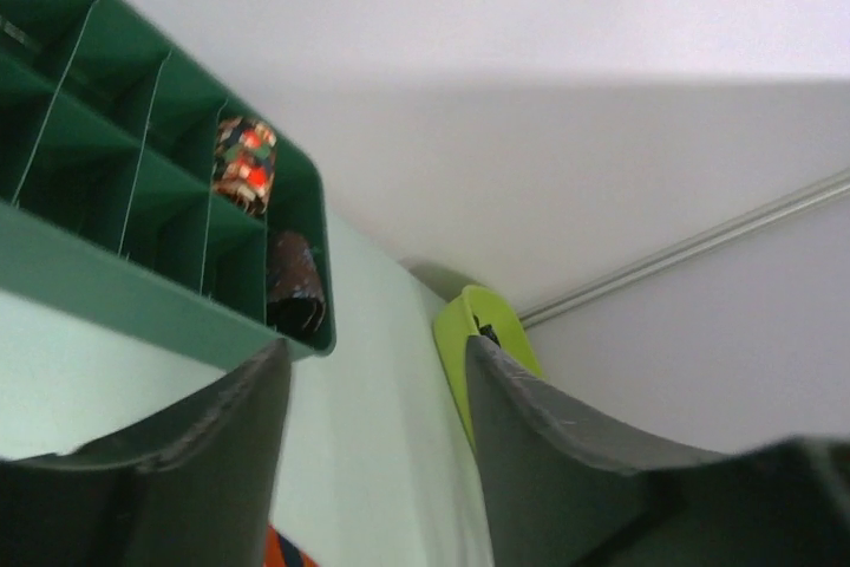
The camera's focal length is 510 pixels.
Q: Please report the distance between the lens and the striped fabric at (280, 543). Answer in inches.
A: 15.2
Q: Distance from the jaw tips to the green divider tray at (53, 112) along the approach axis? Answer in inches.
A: 8.2
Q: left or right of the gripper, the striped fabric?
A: left
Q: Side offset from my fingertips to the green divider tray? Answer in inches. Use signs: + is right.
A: -8.1
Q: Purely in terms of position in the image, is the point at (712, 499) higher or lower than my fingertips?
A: lower
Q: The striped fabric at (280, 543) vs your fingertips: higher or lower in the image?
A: lower
